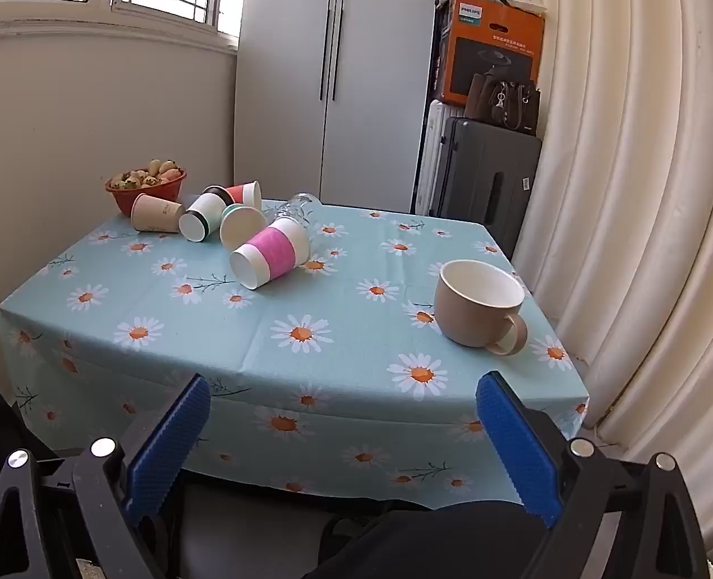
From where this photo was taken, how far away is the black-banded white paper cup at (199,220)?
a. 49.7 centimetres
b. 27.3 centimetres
a
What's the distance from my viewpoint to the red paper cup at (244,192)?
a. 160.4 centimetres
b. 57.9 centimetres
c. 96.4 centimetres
b
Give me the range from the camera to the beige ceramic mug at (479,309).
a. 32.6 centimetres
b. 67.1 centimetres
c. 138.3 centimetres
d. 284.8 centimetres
a
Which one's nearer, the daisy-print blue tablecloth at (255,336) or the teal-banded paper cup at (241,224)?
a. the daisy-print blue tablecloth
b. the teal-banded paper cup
a
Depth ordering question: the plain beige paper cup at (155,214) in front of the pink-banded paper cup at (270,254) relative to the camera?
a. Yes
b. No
b
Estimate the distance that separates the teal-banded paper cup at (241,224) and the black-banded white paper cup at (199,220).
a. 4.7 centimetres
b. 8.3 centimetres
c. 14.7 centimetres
b
